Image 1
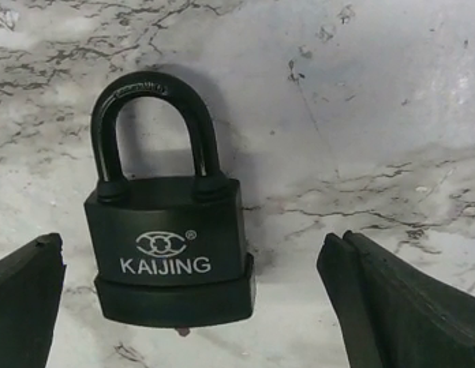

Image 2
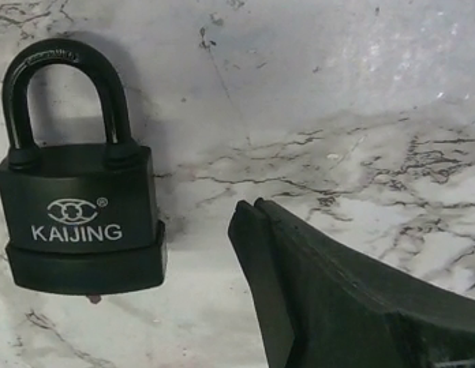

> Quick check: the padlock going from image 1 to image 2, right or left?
Left.
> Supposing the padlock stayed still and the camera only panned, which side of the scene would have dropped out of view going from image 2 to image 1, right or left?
Right.
